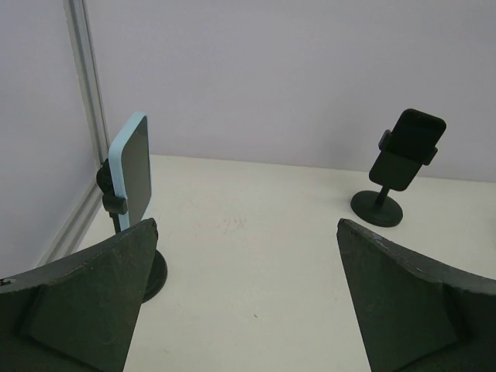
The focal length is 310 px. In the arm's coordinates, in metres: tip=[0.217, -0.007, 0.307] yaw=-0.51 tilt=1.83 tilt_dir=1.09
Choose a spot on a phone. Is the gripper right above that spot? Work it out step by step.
Phone: at (129, 149)
Spot straight below the gripper: below the picture
Error right in the picture: about -0.112 m
Error up in the picture: about 0.160 m
Picture right, in the arm's axes = (cos(yaw), sin(yaw)) = (cos(-0.51), sin(-0.51)) = (0.873, -0.488)
Picture up, in the arm's axes = (-sin(yaw), cos(yaw)) = (0.488, 0.873)
Move = error right * picture right + error up * picture up = -0.112 * (0.873, -0.488) + 0.160 * (0.488, 0.873) = (-0.020, 0.194) m
Target = tip + move = (0.217, -0.007) + (-0.020, 0.194) = (0.197, 0.187) m
Length of the move = sqrt((-0.020)^2 + 0.194^2) = 0.195 m
Lined up (within 0.02 m)? 0.195 >= 0.02, so no
